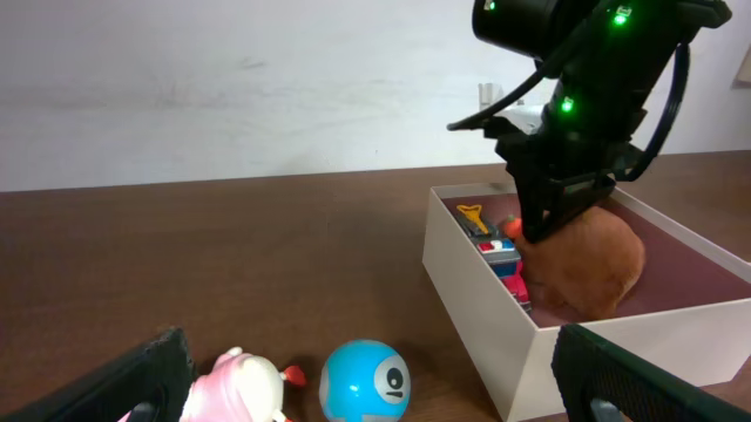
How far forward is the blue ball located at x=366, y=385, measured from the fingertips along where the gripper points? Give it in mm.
It's 86 mm.
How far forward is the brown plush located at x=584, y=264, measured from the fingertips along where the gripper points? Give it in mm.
It's 202 mm.
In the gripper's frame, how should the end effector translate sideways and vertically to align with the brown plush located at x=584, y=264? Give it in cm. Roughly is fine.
Shift 18 cm to the right and 11 cm down.
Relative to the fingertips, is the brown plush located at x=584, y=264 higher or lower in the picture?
In the picture, the brown plush located at x=584, y=264 appears higher than the fingertips.
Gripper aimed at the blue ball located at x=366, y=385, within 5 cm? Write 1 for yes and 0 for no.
0
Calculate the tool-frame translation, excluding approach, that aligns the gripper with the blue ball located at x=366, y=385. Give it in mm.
The alignment correction needed for the blue ball located at x=366, y=385 in gripper coordinates is 5 mm to the left and 118 mm down.
